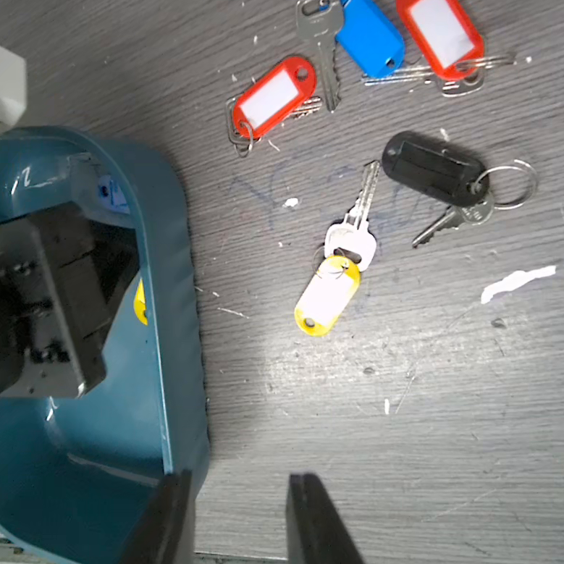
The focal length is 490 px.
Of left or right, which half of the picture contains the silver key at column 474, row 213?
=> right
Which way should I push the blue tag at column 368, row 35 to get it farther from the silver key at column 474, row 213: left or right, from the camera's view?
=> left
